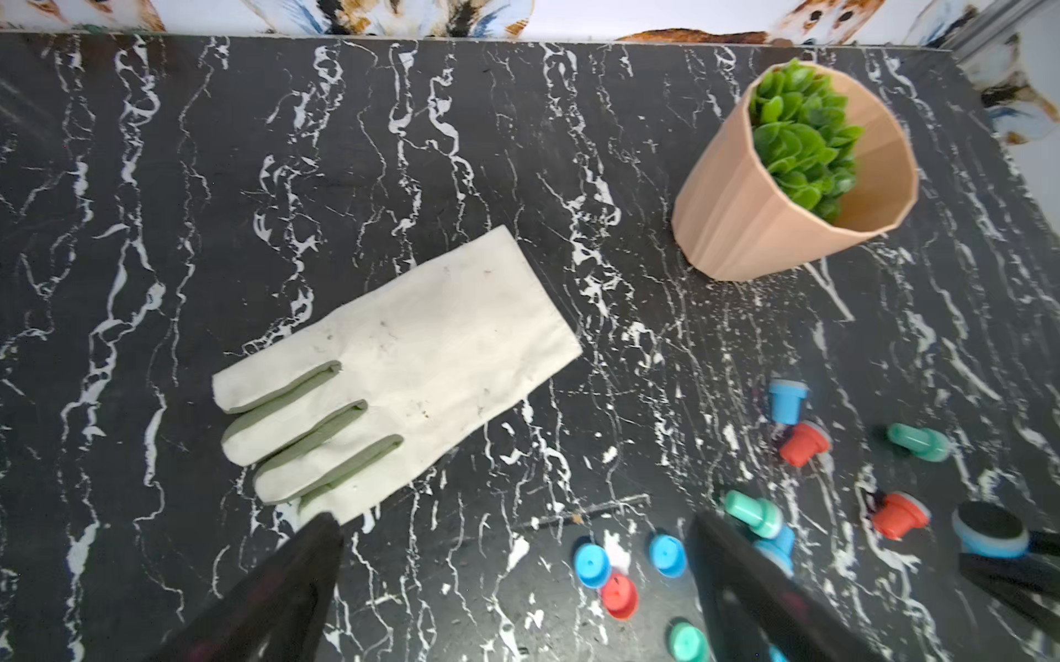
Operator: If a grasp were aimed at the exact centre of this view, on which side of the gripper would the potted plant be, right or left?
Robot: right
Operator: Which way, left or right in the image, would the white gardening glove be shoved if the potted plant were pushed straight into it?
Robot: left
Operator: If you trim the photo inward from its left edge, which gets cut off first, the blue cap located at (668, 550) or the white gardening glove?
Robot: the white gardening glove
